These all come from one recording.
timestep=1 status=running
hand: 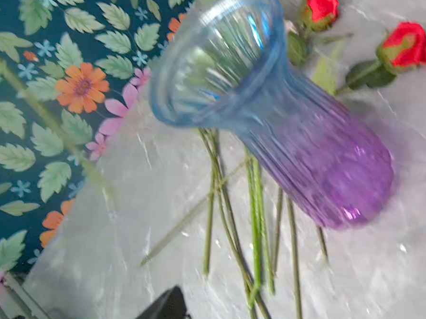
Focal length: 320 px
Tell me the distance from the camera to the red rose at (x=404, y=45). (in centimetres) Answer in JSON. {"answer_cm": 29.9}
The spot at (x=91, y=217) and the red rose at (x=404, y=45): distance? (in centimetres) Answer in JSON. {"answer_cm": 60.4}
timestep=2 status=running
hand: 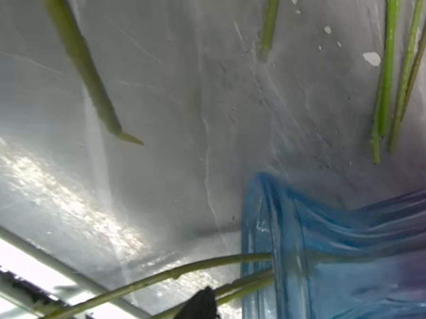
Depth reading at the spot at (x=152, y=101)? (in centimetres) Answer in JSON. {"answer_cm": 18.5}
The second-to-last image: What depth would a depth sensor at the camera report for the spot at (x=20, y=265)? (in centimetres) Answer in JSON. {"answer_cm": 82.2}
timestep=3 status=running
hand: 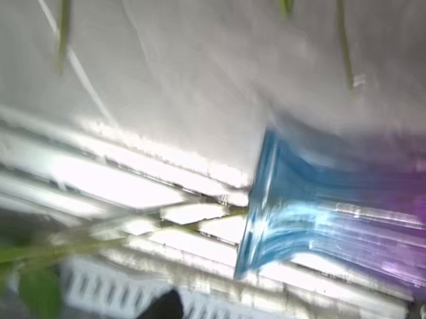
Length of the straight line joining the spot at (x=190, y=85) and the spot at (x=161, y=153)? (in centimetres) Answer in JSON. {"answer_cm": 6.0}
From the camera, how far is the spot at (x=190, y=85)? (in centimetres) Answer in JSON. {"answer_cm": 28.5}
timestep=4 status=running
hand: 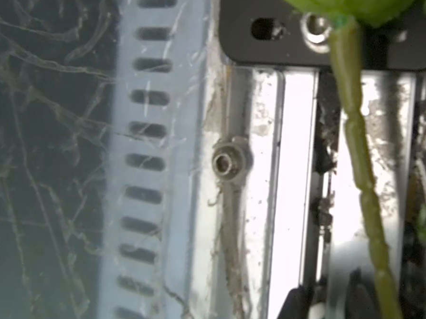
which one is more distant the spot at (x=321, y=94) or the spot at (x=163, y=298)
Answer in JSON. {"answer": "spot at (x=163, y=298)"}
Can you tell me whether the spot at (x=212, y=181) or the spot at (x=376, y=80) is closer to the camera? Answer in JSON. {"answer": "spot at (x=376, y=80)"}
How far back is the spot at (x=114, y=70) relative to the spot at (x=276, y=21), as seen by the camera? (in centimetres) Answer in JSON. {"answer_cm": 4.5}
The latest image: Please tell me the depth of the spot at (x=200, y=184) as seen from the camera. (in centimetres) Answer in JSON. {"answer_cm": 11.5}
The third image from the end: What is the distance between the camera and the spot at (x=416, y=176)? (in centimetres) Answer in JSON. {"answer_cm": 19.7}
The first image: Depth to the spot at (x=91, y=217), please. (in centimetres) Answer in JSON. {"answer_cm": 69.7}
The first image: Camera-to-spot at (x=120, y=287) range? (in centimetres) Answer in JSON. {"answer_cm": 54.7}
